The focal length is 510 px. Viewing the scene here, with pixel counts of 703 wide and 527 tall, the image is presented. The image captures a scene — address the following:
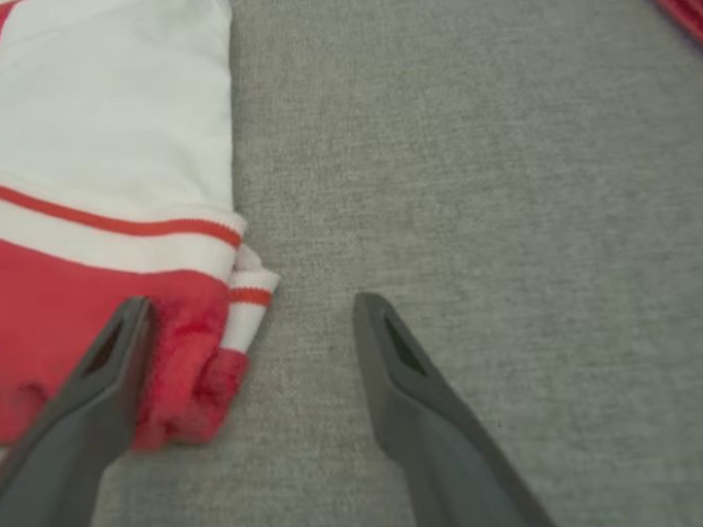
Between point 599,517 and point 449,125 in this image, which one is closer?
point 599,517

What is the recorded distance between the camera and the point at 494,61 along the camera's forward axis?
15.9cm

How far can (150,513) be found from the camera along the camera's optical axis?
89 mm

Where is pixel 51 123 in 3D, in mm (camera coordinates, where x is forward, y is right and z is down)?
(128, -83, -40)

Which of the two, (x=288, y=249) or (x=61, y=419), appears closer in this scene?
(x=61, y=419)

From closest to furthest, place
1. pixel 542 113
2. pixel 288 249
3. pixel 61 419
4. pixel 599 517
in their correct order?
1. pixel 61 419
2. pixel 599 517
3. pixel 288 249
4. pixel 542 113

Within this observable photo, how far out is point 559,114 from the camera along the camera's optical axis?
0.14m

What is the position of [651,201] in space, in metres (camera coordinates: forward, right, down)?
(0.127, 0.065, -0.014)

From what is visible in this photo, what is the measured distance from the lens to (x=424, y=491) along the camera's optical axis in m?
0.08

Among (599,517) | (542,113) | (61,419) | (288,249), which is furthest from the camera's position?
(542,113)

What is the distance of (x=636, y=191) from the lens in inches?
5.08

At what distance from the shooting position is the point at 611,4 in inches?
6.87

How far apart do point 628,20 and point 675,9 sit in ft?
0.04

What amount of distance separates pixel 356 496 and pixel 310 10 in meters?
0.16

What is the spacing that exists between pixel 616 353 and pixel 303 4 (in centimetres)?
15.2

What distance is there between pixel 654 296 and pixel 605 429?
3.1 centimetres

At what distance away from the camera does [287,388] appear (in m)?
0.10

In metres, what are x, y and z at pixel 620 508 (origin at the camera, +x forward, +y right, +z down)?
(0.092, 0.043, 0.040)

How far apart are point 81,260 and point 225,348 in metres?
0.04

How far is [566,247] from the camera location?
120 millimetres

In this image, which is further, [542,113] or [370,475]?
[542,113]

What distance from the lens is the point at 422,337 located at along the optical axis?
0.355 ft
